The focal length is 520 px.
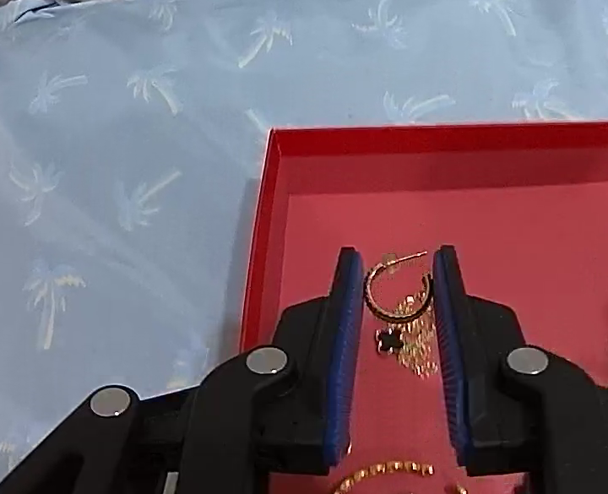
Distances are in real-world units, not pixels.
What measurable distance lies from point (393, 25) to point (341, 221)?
0.523 feet

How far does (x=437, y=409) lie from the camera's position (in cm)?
21.3

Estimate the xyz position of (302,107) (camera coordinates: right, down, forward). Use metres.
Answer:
(-0.002, -0.087, 0.320)

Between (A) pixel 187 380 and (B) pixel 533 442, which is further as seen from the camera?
(A) pixel 187 380

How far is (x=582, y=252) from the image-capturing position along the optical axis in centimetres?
24.4

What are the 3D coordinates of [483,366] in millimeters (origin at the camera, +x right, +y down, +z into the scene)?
(28, 21, 80)

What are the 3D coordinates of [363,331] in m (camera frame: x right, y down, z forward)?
(0.026, 0.039, 0.238)

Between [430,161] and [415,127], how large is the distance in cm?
2.4

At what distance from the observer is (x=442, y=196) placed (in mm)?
275

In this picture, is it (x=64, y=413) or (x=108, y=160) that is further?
(x=108, y=160)

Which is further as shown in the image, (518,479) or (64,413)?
(64,413)

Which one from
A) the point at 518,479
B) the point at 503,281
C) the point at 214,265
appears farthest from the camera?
the point at 214,265

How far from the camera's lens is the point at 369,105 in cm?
31.6

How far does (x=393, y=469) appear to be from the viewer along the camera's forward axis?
0.652 ft

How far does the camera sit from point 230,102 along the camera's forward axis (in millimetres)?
326

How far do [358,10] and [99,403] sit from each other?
1.136 ft

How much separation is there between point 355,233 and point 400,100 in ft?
0.33

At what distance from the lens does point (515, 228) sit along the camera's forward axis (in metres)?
0.26

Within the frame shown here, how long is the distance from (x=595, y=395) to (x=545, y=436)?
0.037 feet

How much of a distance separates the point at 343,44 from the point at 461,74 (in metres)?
0.09

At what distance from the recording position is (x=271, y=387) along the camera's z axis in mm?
79

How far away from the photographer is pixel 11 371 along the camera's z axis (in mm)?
239

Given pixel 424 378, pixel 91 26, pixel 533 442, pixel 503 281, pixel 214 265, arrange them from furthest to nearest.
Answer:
pixel 91 26 → pixel 214 265 → pixel 503 281 → pixel 424 378 → pixel 533 442
